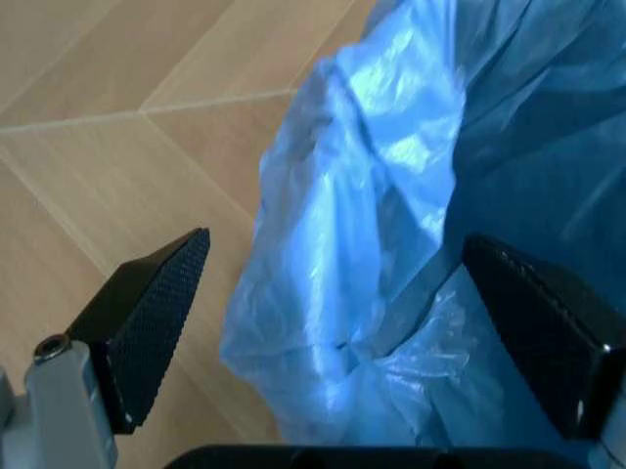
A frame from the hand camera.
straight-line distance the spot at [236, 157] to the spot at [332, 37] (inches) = 8
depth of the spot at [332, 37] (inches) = 18
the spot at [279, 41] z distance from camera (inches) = 18
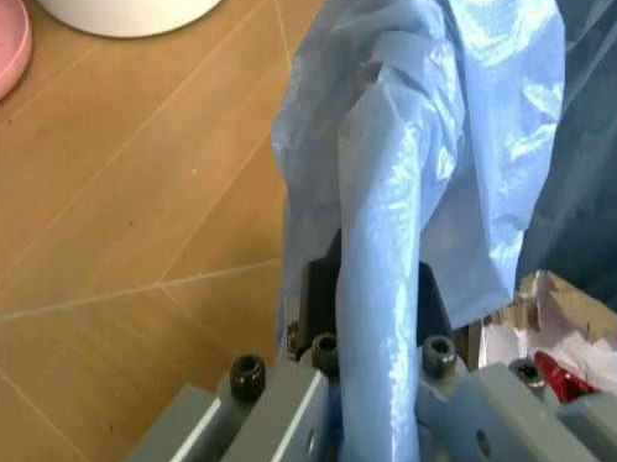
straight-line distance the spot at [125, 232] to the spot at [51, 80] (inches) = 9
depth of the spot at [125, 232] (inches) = 19
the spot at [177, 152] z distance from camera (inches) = 21
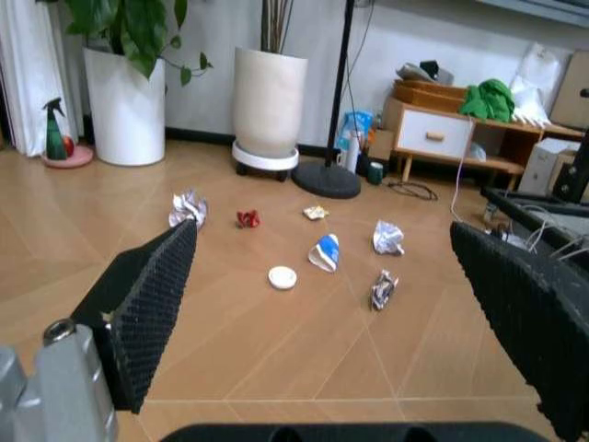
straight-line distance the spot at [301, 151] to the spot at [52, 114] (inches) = 56
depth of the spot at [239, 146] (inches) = 66
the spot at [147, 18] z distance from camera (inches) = 51
